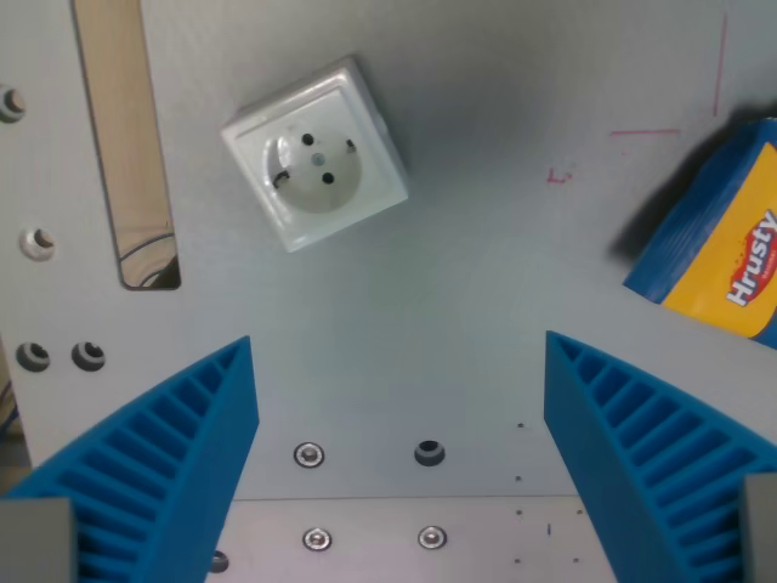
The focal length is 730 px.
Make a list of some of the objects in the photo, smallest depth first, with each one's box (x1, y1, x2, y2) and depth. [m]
- white power socket: [222, 58, 408, 251], 0.326 m
- blue yellow snack package: [624, 119, 777, 347], 0.344 m

